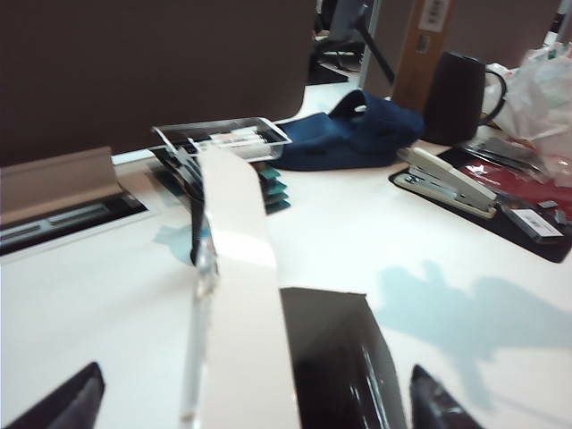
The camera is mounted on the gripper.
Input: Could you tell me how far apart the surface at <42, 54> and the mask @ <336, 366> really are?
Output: Looks like 506 millimetres.
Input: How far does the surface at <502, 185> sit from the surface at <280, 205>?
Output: approx 406 millimetres
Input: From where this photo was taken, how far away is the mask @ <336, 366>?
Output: Its depth is about 201 millimetres.
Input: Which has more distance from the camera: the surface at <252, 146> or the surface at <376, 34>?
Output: The surface at <376, 34> is more distant.
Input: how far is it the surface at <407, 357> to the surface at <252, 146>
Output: 351 millimetres or so.
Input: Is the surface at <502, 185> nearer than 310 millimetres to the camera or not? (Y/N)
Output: N
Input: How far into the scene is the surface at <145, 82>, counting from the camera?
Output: I'd say 590 millimetres.
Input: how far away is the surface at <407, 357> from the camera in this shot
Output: Estimated at 395 millimetres.
